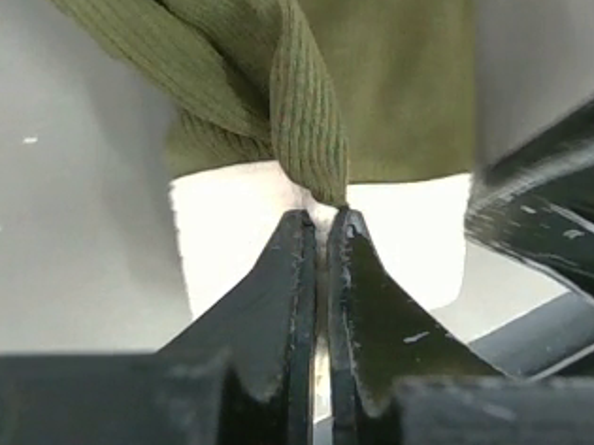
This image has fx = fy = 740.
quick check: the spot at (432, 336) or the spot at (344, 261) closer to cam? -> The spot at (432, 336)
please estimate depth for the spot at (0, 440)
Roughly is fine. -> 0.03 meters
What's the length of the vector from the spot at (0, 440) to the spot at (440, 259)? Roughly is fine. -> 0.18 meters
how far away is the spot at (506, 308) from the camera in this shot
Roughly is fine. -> 0.24 meters
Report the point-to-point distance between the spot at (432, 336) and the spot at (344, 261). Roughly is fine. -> 0.03 meters
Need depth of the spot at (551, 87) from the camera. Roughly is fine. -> 0.22 meters
